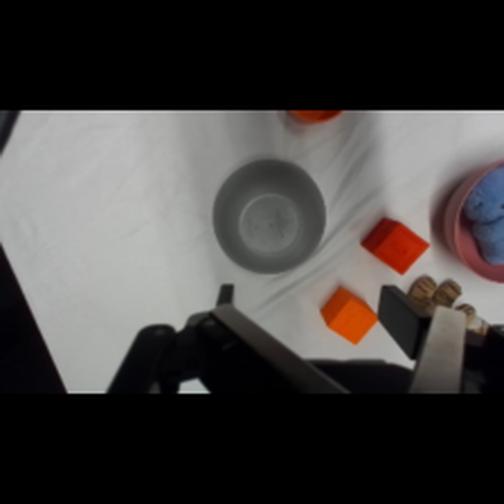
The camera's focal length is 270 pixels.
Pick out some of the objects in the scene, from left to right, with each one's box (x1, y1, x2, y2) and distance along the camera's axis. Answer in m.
1. gray bowl: [214, 160, 326, 274]; 0.365 m
2. orange cube: [322, 288, 378, 344]; 0.409 m
3. orange cube: [362, 218, 430, 274]; 0.386 m
4. pink bowl: [443, 160, 504, 284]; 0.378 m

